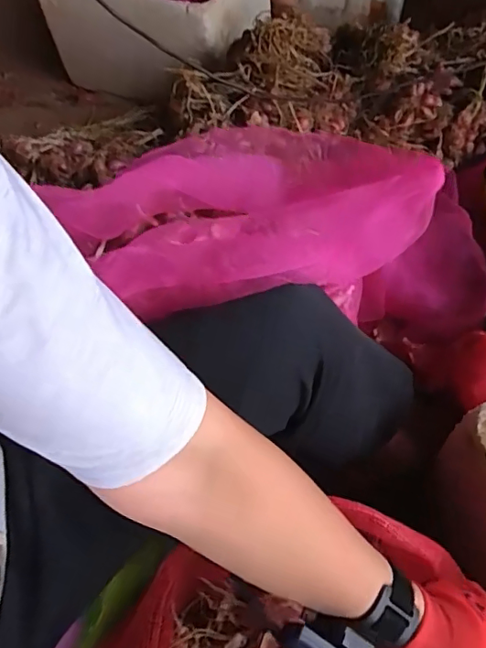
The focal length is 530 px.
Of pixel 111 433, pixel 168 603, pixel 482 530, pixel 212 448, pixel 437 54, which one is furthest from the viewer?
pixel 437 54

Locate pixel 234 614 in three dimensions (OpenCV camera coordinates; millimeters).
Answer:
(-7, 277, 501)

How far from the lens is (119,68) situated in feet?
4.440

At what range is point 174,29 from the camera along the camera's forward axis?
4.097ft

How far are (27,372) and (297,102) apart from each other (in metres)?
0.908

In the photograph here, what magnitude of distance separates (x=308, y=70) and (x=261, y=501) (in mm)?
1001

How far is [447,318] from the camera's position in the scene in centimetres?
83.0

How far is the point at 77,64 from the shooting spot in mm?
1467

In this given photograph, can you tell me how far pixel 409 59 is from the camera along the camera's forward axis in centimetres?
104.5

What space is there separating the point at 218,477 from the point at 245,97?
33.93 inches

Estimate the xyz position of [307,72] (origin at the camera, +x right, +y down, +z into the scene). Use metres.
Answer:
(0.136, -0.516, 1.079)

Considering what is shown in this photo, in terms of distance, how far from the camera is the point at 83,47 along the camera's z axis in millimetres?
1384

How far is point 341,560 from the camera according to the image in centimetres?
33.0

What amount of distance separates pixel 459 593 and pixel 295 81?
95.0cm

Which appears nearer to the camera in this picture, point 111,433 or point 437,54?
point 111,433

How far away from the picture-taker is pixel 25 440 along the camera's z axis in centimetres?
27.8

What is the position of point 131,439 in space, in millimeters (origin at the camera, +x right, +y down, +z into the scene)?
(-54, 57, 264)

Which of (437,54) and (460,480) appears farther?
(437,54)

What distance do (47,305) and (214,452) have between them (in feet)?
0.407

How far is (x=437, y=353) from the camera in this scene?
829mm

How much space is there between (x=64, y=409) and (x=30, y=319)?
0.044 meters

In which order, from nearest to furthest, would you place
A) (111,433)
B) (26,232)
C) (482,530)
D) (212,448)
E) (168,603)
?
(26,232) < (111,433) < (212,448) < (168,603) < (482,530)

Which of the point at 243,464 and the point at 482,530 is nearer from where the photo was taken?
the point at 243,464
